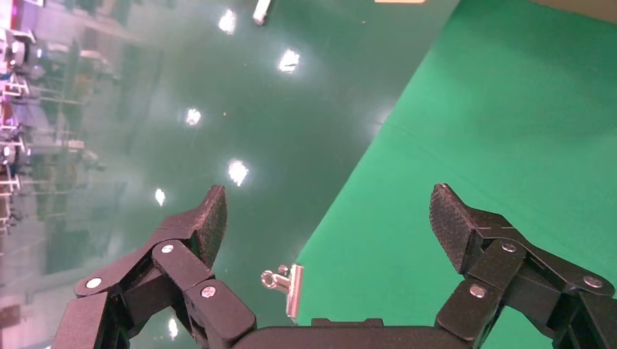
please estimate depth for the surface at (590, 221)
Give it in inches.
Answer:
Approximately 9.5 inches.
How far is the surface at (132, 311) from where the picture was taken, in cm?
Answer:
The surface at (132, 311) sits about 9.6 centimetres away.
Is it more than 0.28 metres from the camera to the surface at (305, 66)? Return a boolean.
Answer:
true
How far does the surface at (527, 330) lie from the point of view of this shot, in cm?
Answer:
That's 26.5 centimetres.
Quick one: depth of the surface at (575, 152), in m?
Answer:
The depth is 0.248 metres.
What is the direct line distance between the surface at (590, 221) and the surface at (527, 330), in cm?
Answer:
Just about 10.4 centimetres.
